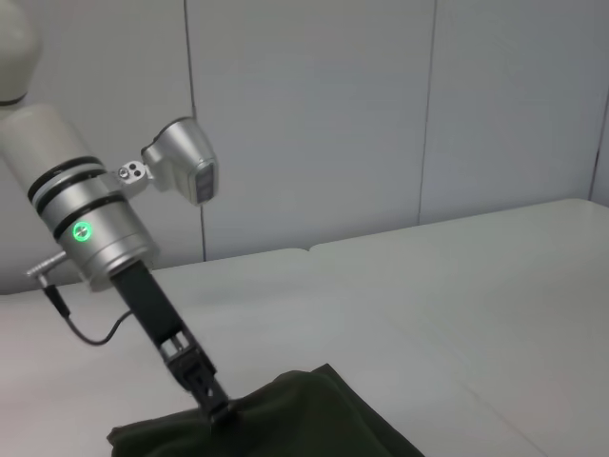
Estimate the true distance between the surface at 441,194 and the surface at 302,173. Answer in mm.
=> 267 mm
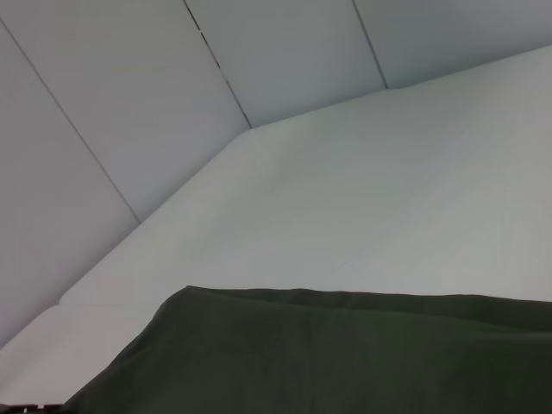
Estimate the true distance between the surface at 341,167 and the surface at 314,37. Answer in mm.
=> 352 mm
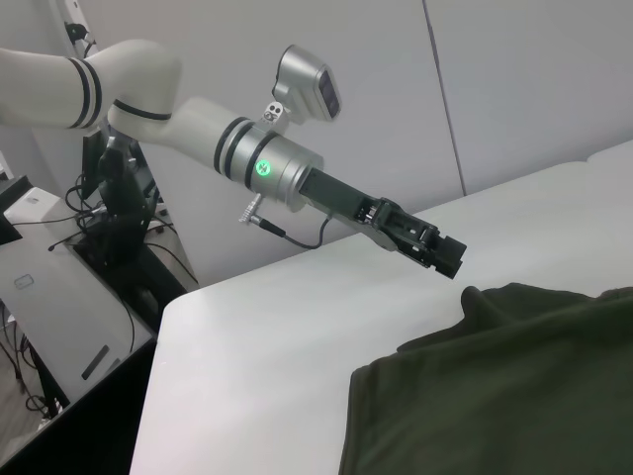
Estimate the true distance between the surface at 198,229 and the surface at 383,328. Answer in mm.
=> 337 mm
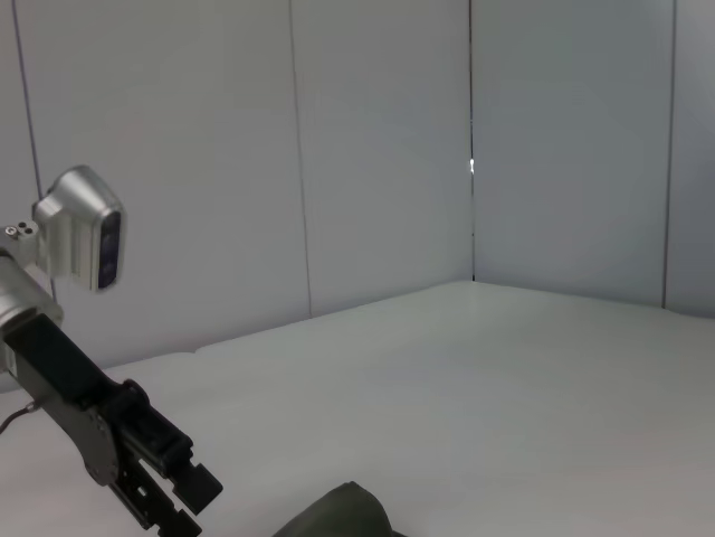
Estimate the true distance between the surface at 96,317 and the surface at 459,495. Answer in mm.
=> 555 mm
